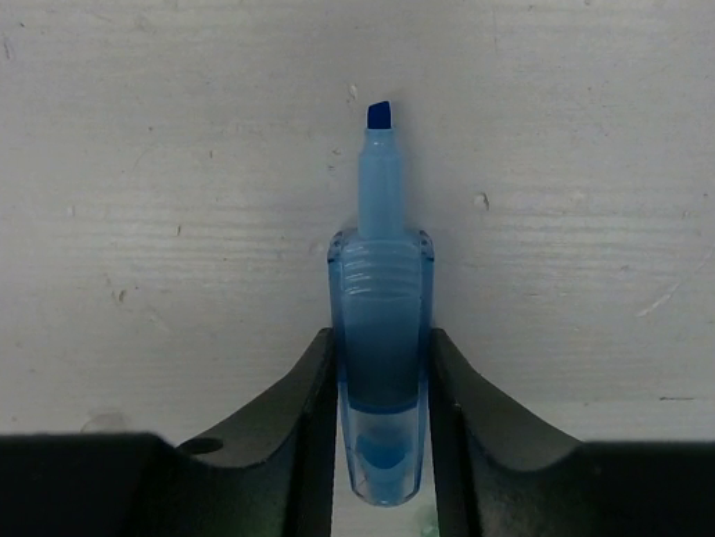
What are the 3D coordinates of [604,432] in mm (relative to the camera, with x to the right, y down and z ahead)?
(73, 48, 156)

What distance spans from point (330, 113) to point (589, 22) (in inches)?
2.43

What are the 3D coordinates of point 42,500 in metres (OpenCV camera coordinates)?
(-0.019, 0.014, 0.034)

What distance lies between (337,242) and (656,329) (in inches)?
3.51

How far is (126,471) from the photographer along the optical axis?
0.036 metres

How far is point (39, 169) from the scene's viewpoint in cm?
14.2

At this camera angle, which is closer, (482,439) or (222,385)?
(482,439)

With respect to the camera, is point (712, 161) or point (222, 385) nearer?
point (712, 161)

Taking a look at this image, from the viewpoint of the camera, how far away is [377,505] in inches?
6.26

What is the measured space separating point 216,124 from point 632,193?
0.338ft

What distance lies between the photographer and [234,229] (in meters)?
0.143

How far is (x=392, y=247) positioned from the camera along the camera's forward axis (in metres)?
0.128

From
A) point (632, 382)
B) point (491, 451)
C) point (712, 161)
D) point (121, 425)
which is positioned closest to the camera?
point (491, 451)

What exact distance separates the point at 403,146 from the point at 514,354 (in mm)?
65

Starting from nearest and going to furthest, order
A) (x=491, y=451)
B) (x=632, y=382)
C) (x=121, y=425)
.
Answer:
(x=491, y=451)
(x=632, y=382)
(x=121, y=425)

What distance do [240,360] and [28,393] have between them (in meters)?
0.067

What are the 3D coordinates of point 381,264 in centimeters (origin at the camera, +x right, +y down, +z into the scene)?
(0.6, -0.1, 12.8)

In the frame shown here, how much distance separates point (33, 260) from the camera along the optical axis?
15.1 cm

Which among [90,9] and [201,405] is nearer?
[90,9]

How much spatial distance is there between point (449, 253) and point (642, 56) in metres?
0.064

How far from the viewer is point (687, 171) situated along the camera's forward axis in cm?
12.7

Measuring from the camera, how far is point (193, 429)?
0.168m

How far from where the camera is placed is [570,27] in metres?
0.118
